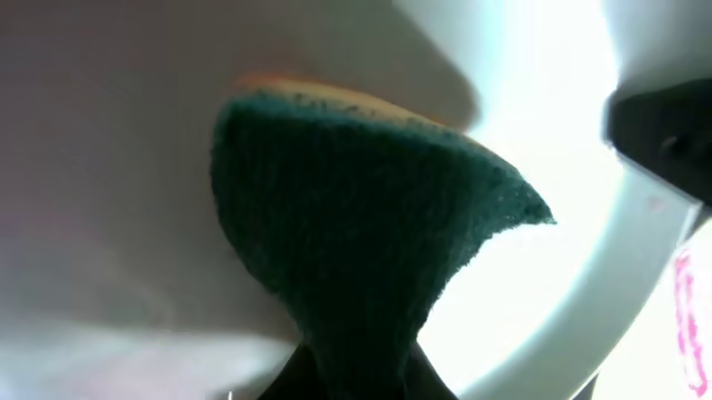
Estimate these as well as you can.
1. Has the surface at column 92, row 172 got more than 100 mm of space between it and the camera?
no
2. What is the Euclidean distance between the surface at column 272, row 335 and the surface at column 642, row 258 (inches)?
approx. 4.7 in
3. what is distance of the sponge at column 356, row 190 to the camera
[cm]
approx. 7.4 cm
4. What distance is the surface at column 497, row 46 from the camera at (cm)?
approx. 8.3 cm
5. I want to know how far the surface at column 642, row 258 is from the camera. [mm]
approx. 116 mm
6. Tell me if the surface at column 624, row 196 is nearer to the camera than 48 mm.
no
